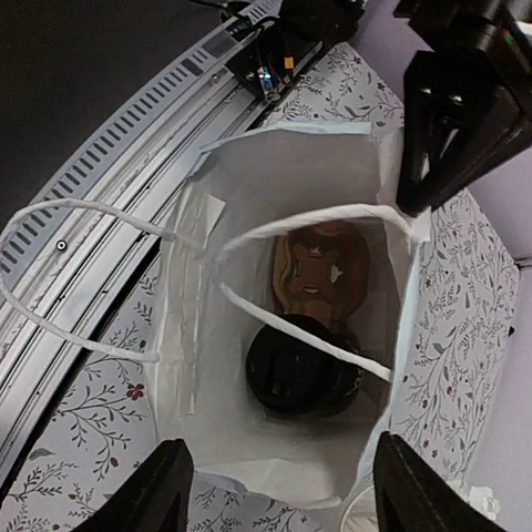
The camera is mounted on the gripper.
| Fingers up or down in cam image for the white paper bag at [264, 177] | Up. |
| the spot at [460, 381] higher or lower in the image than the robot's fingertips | Higher. |
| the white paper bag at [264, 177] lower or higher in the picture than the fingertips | Higher. |
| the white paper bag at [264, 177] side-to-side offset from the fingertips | 0.008 metres to the left. |
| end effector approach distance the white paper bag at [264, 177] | 0.202 metres. |
